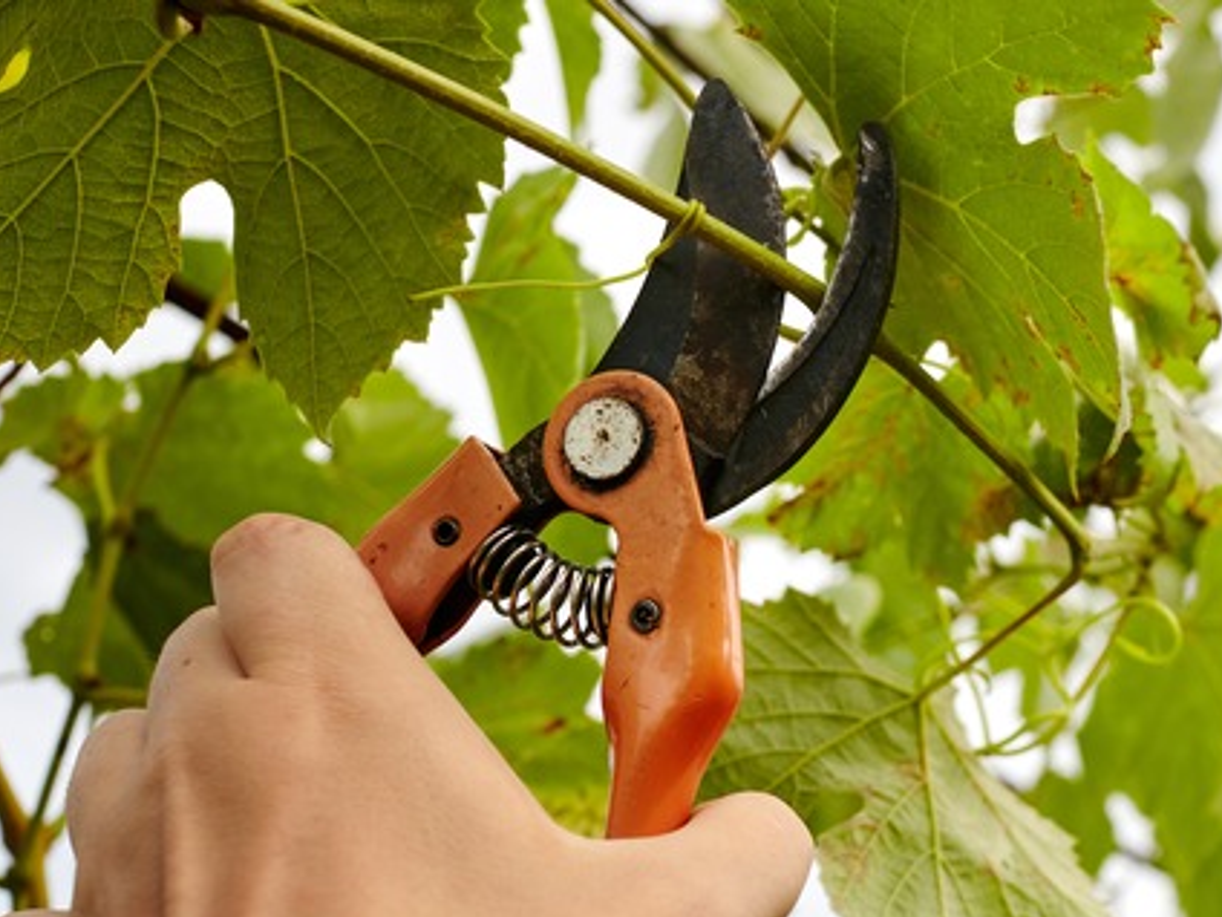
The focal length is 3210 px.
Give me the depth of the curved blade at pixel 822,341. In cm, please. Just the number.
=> 51.1
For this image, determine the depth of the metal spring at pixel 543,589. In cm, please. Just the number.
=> 48.5
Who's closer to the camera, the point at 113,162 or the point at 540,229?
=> point at 113,162
